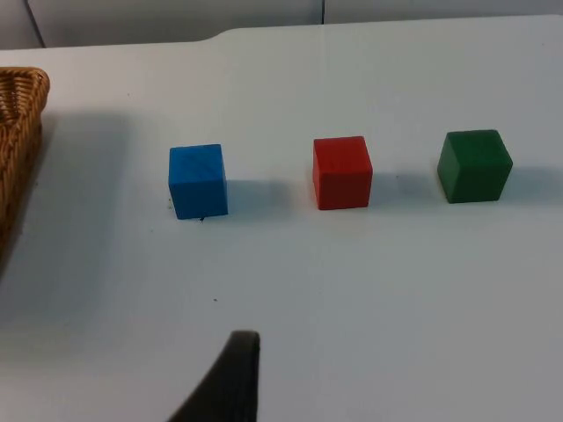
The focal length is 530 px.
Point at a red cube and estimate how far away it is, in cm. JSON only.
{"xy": [342, 171], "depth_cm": 47.2}
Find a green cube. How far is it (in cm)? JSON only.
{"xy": [474, 163], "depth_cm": 47.2}
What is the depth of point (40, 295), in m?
0.454
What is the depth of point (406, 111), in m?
0.606
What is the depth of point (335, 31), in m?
0.724
